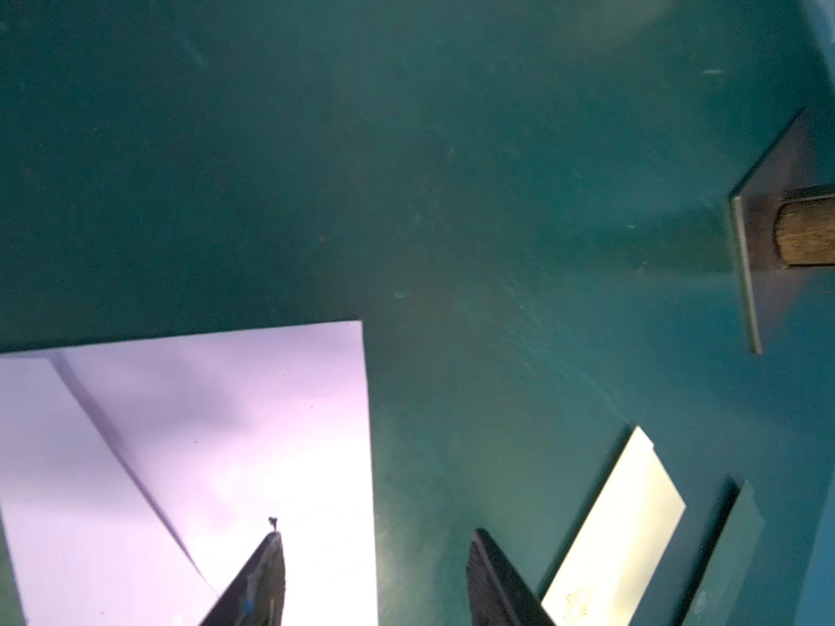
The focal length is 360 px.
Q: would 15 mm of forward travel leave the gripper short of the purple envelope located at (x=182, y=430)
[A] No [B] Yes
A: B
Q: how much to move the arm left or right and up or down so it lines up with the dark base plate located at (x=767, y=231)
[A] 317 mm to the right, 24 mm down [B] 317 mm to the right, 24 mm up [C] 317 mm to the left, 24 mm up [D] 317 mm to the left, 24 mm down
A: B
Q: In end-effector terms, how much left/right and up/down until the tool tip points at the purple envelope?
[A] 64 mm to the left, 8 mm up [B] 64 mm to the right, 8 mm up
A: A
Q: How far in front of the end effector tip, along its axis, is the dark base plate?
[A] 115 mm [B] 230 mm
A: B
